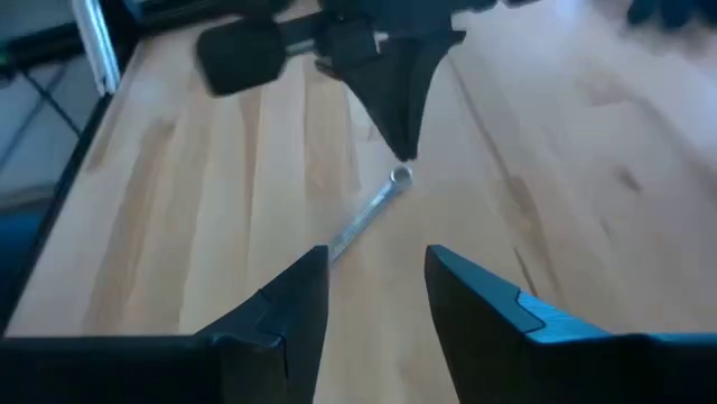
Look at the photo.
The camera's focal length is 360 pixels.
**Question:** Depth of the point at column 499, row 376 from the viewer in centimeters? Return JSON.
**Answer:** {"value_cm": 6.6}

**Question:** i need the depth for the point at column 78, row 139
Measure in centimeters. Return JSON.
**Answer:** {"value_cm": 38.9}

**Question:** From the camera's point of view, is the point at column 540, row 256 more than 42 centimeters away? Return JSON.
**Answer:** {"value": false}

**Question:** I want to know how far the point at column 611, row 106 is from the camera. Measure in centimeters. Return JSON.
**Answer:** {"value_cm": 26.7}

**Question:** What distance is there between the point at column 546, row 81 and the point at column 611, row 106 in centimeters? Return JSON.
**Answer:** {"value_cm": 5.1}

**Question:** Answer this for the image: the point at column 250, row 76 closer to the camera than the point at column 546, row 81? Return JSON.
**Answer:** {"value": true}

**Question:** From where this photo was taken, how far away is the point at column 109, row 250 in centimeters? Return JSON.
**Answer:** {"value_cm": 29.1}

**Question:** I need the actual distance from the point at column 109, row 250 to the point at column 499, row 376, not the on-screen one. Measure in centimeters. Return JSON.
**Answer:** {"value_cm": 31.9}

